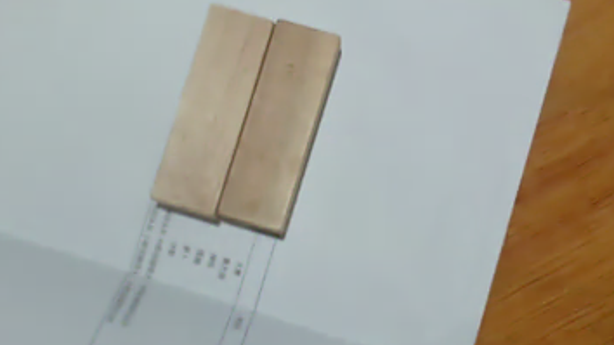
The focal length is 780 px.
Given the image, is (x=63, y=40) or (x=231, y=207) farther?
(x=63, y=40)

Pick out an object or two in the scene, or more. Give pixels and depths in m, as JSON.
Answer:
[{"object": "paper", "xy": [391, 210], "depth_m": 0.293}, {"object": "block", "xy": [254, 122], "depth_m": 0.286}]

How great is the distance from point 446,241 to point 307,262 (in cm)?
5.2

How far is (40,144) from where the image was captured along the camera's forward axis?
0.984 ft

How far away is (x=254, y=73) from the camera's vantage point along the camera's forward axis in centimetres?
28.8

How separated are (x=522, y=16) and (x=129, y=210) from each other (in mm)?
166

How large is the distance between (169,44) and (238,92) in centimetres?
3.8

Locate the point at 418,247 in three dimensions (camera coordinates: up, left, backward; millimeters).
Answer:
(-28, -42, -291)

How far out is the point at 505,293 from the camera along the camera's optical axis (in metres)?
0.29

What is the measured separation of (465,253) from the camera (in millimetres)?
290

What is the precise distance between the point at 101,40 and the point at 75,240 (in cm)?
7.7

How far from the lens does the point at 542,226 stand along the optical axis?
29.2 cm

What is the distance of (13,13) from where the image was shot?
0.31 metres

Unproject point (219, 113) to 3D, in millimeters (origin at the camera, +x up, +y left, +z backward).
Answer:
(21, 32, -287)

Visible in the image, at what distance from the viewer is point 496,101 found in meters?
0.30

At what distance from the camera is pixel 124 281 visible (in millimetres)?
291
